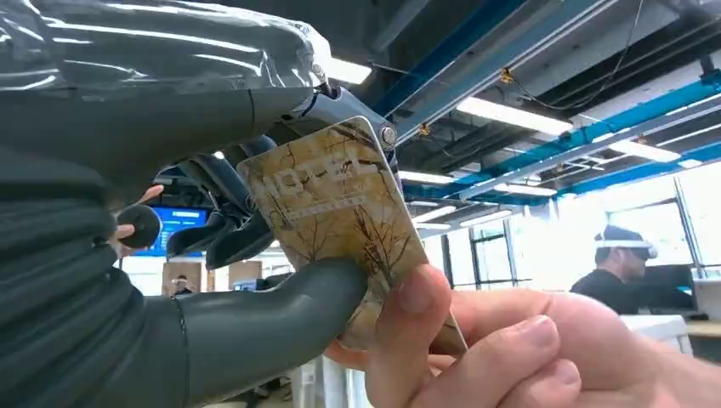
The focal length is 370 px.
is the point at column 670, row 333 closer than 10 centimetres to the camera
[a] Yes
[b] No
b
